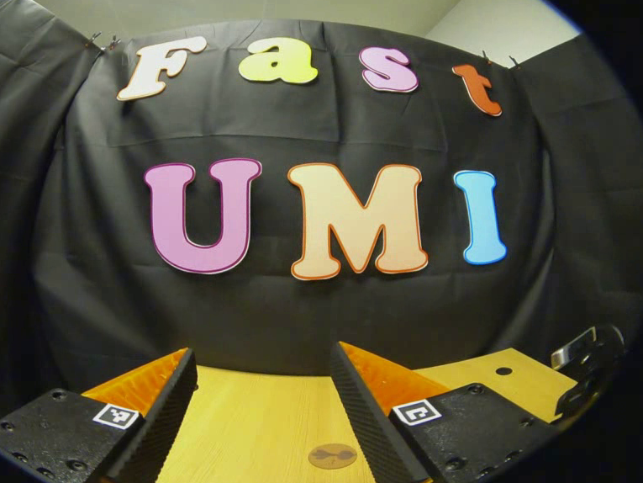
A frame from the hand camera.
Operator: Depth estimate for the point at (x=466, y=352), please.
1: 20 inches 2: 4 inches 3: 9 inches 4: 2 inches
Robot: 1
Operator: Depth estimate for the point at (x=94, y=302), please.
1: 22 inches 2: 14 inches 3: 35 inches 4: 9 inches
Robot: 2
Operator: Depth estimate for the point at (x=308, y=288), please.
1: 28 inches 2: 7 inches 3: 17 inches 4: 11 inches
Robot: 3
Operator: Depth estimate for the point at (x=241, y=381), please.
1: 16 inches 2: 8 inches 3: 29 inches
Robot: 1
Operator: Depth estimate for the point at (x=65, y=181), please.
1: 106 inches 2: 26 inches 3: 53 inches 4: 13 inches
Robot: 4
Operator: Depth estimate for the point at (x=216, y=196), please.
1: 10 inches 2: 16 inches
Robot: 2
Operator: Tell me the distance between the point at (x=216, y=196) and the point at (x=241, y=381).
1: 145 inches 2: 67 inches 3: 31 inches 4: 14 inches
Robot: 4
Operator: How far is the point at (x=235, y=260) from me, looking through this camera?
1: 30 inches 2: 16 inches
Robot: 2
